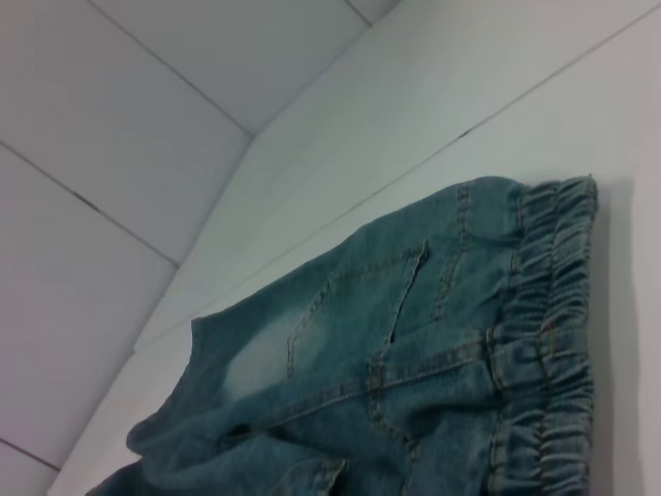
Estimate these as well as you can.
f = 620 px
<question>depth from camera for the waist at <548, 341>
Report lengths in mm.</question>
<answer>262</answer>
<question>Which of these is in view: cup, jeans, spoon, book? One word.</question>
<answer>jeans</answer>
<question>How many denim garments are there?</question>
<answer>There is one denim garment.</answer>
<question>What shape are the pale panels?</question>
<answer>flat and rectangular</answer>
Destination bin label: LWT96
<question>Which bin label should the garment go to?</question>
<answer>LWT96</answer>
